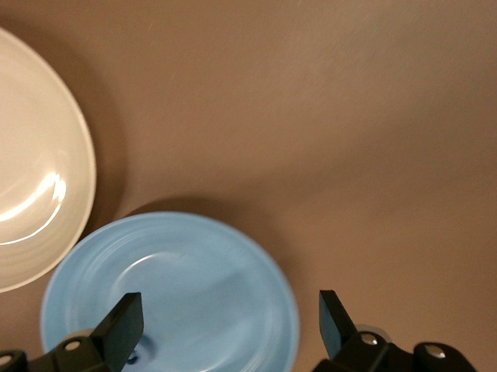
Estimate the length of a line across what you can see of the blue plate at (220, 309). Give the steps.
Real span ≈ 18.2 cm
Edges: (46, 292), (290, 292)
Apparent span = 290 - 46 = 244 px
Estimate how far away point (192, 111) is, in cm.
22.9
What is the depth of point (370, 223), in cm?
24.7
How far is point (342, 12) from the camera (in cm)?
21.8
